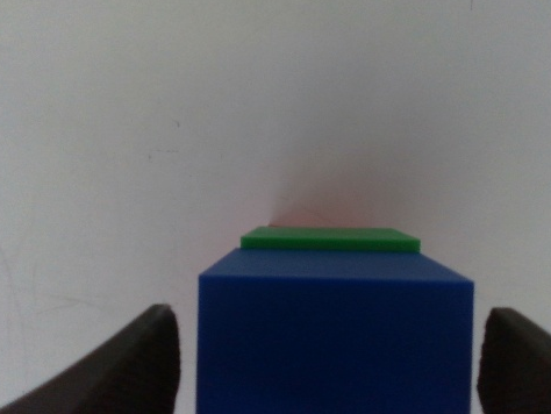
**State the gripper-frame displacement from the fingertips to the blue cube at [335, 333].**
right: 0.1cm, up: 0.2cm, forward: 0.1cm

